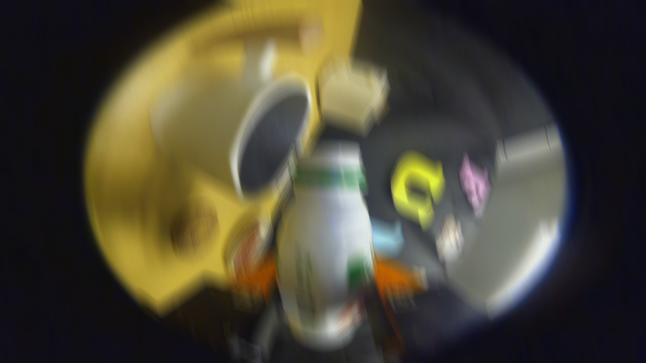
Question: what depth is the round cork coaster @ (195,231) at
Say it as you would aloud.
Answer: sixteen centimetres

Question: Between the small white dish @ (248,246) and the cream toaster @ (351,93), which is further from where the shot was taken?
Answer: the cream toaster

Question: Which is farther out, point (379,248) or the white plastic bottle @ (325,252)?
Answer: point (379,248)

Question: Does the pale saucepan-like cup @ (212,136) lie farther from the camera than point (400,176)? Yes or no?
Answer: no

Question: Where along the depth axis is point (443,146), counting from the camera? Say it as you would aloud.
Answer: seventy-eight centimetres

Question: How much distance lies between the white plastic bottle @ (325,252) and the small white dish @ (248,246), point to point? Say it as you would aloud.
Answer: thirty-one centimetres

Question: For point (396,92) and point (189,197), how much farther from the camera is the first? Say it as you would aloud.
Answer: sixty-one centimetres

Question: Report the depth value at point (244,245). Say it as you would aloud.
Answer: twenty-nine centimetres

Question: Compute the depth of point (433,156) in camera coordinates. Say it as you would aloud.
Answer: seventy-eight centimetres

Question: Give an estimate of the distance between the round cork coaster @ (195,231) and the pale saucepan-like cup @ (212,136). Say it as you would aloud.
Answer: nineteen centimetres

